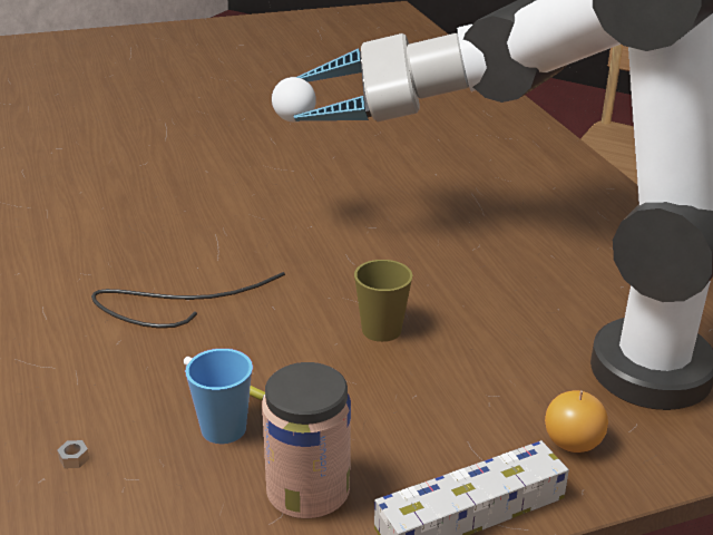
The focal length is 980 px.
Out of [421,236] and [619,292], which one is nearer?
[619,292]

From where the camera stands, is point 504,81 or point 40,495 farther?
point 504,81

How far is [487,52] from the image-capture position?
1183 millimetres

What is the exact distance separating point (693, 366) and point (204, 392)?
535 mm

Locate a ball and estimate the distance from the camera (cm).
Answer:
[293,98], 124.6 cm

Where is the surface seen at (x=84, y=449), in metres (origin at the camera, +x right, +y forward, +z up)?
(-0.272, 0.992, -0.182)

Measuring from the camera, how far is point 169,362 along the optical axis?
113.5cm

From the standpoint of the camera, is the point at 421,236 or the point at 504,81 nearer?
the point at 504,81

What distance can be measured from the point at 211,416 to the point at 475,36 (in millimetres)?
551

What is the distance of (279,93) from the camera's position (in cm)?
125.2

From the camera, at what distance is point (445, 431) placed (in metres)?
1.039

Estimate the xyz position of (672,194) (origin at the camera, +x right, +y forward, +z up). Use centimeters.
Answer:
(31.5, 97.1, 7.3)

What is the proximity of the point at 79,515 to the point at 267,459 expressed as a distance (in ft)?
0.616

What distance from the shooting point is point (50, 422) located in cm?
104.6

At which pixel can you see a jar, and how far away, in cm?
[306,439], 87.4 cm

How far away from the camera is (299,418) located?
2.840 feet

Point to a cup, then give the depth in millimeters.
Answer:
(222,402), 982 millimeters

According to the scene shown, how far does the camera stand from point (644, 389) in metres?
1.058

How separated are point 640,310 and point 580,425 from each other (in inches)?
6.25

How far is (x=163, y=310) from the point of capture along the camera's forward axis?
122.3 centimetres
